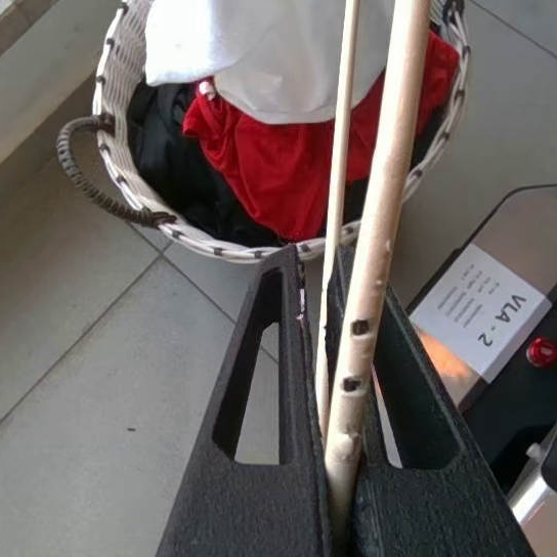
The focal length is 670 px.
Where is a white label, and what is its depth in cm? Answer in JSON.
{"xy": [490, 311], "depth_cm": 67.7}
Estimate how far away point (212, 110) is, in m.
0.660
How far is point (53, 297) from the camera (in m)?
1.015
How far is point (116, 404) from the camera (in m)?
0.964
